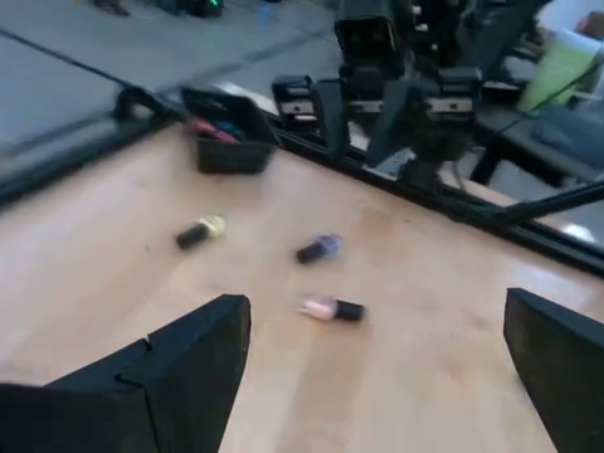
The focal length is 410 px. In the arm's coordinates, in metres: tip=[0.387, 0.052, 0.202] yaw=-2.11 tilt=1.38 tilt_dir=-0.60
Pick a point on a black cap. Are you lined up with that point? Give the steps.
Black cap: at (350, 312)
Going straight down, the gripper lands: below the picture
Offset right in the picture ≈ 0.059 m
Offset up in the picture ≈ 0.202 m
Picture right, in the arm's axes = (cos(yaw), sin(yaw)) = (cos(-2.11), sin(-2.11)) = (-0.513, -0.858)
Picture up, in the arm's axes = (-sin(yaw), cos(yaw)) = (0.858, -0.513)
Move = offset right × picture right + offset up × picture up = 0.059 × (-0.513, -0.858) + 0.202 × (0.858, -0.513) = (0.143, -0.154) m
New position = tip + move = (0.387, 0.052) + (0.143, -0.154) = (0.530, -0.102) m
Distance to move = √(0.143² + (-0.154)²) = 0.210 m
Lined up (within 0.02 m)? 0.210 ≥ 0.02, so no
